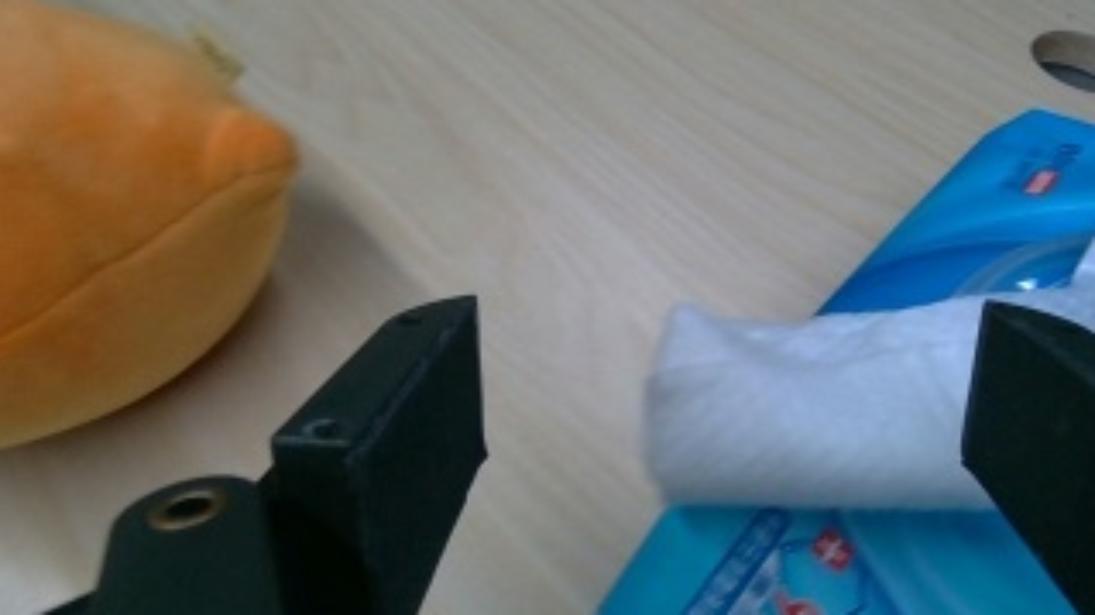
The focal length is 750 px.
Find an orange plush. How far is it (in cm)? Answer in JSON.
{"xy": [108, 176], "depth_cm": 16.0}
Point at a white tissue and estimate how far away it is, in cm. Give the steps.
Position in the image: (804, 414)
Opposite edges: (917, 306), (926, 505)
Apparent span = √((926 − 917)² + (505 − 306)²) = 199 px
Physical span ≈ 4.0 cm
Distance from the camera = focal length × physical span / apparent span = 750 × 4.0 / 199 = 15.1 cm
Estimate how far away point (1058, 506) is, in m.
0.08
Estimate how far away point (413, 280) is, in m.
0.24
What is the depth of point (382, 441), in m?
0.07
